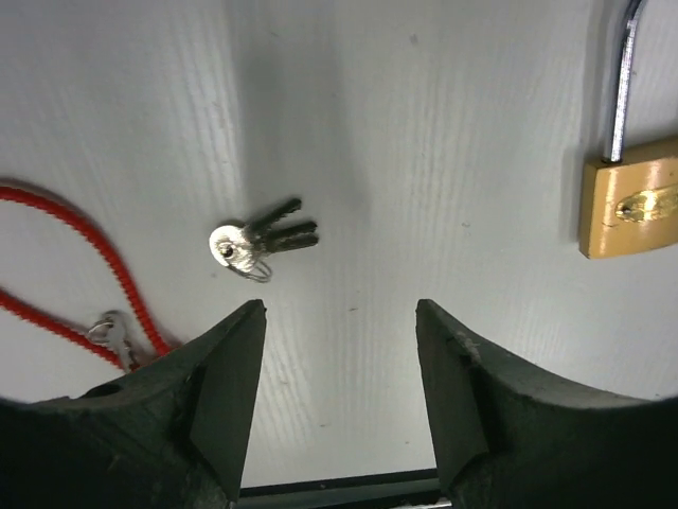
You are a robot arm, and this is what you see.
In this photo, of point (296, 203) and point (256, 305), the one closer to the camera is point (256, 305).
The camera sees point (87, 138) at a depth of 153 millimetres.
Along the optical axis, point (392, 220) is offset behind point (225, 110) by 29 millimetres.
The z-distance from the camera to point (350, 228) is 182 millimetres.
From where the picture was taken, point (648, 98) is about 162 millimetres away.
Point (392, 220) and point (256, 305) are 75 millimetres apart.
